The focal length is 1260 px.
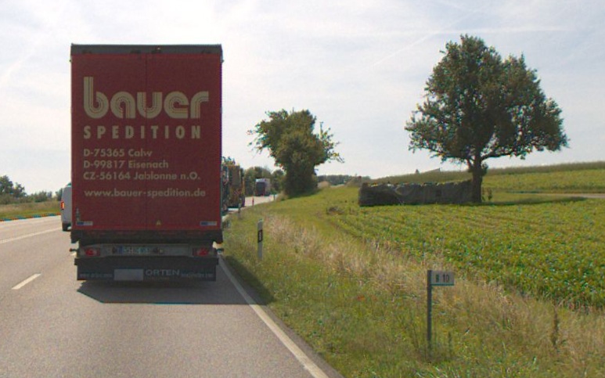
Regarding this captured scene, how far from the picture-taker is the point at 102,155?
20.6m

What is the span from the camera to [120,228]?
20618 millimetres

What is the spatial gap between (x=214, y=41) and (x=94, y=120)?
234 cm

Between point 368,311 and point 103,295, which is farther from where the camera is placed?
point 103,295

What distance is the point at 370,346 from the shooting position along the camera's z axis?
1257 cm

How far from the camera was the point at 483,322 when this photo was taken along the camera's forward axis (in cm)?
1554

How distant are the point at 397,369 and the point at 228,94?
34.9 feet

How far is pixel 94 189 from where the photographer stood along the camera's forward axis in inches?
811

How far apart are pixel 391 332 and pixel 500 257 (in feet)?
79.2

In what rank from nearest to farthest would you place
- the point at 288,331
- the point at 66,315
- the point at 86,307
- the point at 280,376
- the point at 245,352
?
the point at 280,376 → the point at 245,352 → the point at 288,331 → the point at 66,315 → the point at 86,307

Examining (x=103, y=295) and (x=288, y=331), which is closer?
(x=288, y=331)

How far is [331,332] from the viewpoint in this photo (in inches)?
572

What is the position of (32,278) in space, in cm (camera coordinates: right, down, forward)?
(-503, 159, 2319)

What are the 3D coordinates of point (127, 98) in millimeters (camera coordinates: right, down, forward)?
(-2867, -1428, 20642)

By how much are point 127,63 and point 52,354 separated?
9.34 meters

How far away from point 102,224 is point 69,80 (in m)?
2.31

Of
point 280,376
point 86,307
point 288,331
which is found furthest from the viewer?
point 86,307

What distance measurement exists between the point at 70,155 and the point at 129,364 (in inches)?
365

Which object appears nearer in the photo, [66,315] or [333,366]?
[333,366]

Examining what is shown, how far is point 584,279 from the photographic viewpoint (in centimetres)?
2663

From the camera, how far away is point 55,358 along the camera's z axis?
1185 cm

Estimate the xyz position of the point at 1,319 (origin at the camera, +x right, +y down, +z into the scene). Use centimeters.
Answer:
(-374, 156, 1546)

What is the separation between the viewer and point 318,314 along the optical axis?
1593 cm
